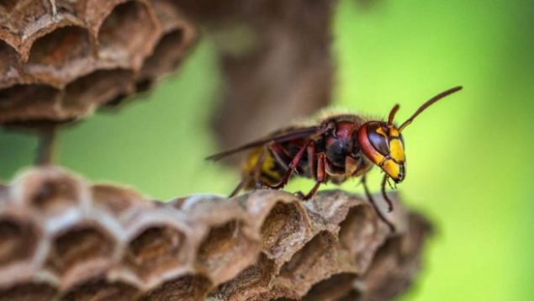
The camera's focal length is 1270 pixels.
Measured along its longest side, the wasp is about 3.0cm.
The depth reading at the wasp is 14.6cm.
